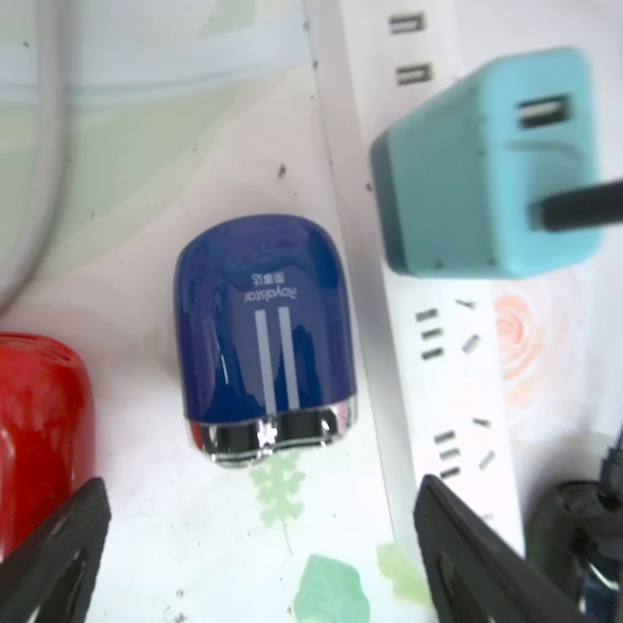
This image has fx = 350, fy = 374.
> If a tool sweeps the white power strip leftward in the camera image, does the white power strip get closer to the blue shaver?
yes
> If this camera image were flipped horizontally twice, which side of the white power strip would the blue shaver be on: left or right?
left
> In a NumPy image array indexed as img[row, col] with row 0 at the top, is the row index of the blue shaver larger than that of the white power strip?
yes
